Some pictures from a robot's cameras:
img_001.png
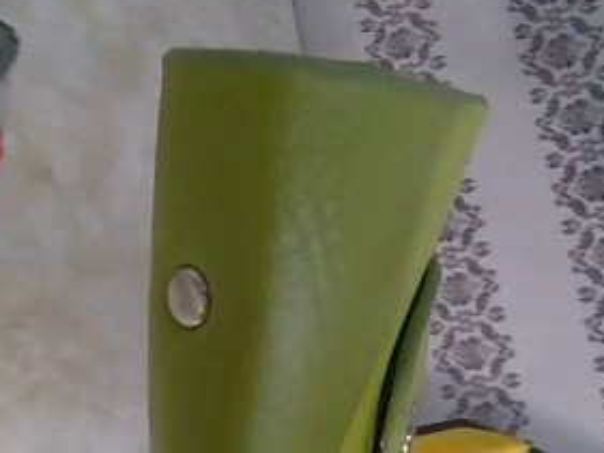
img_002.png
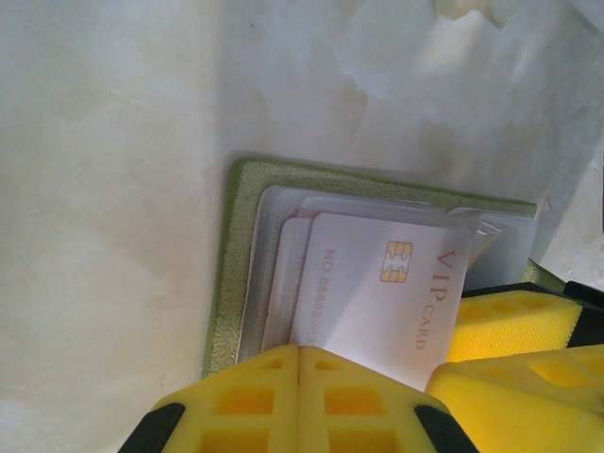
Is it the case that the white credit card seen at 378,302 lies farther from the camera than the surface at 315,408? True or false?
true

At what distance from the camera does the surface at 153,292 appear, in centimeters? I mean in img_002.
7.9 cm

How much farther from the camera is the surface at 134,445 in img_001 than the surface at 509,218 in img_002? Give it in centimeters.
25.6 cm

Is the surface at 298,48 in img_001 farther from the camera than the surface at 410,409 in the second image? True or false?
true

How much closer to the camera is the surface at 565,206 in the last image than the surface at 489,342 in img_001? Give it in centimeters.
56.9 cm

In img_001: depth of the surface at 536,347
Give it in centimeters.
75.3 cm

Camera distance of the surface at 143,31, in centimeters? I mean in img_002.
6.4 cm

